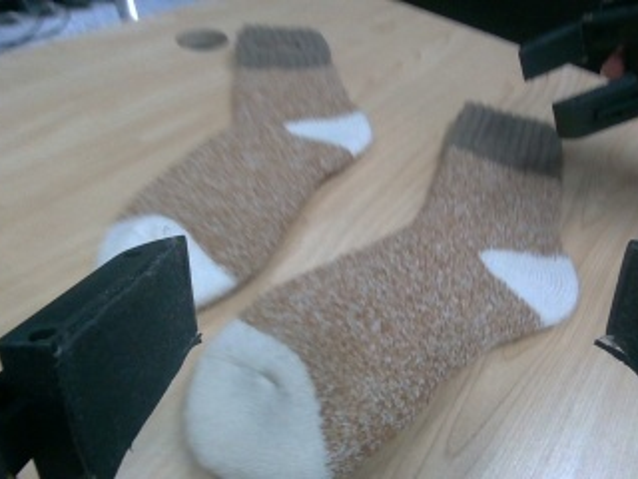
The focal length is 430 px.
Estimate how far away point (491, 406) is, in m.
0.201
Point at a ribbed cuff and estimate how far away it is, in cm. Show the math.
Location: (515, 140)
Endpoints: (454, 123), (562, 155)
Size in pixels = √((562 - 454)² + (155 - 123)²) = 113 px
True size ≈ 8.4 cm
Distance = focal length · true size / size in pixels = 430 · 8.4 / 113 = 32.0 cm
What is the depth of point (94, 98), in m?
0.342
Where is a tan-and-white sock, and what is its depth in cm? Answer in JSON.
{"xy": [318, 376], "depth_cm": 20.4}
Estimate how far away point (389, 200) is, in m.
0.291
